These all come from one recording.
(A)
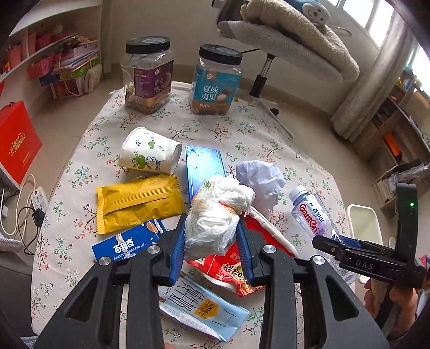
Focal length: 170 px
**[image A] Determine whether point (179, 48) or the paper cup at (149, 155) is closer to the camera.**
I'd say the paper cup at (149, 155).

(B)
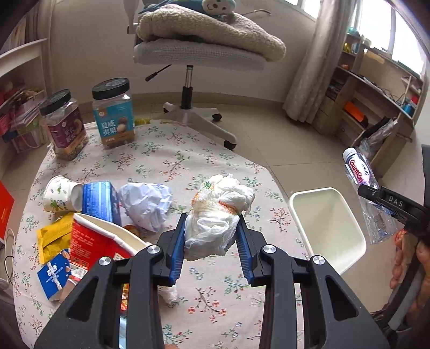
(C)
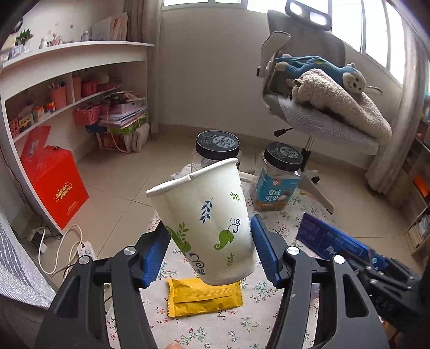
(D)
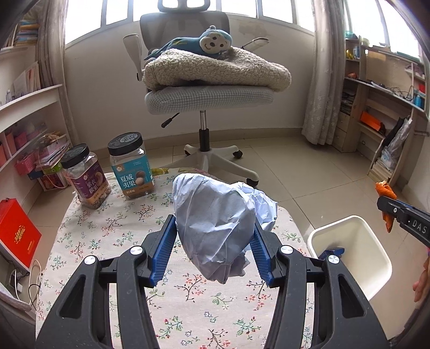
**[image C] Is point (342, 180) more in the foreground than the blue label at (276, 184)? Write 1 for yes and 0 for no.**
0

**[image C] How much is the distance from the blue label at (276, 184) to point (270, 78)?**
My estimate is 57.6 cm.

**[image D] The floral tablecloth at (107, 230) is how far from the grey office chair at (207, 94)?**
45.8 cm

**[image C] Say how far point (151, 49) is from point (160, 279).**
I get 126.1 cm.

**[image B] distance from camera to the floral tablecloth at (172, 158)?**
37.0 cm from the camera.

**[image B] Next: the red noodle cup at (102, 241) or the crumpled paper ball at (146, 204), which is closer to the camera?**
The red noodle cup sits closer.

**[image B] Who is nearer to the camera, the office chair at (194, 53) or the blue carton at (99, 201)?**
It's the blue carton.

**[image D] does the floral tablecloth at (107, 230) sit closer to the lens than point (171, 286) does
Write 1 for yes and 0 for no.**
0

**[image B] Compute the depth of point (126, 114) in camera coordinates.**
Point (126, 114) sits about 32.9 cm away.

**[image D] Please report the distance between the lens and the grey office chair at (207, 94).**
About 44.2 cm from the camera.

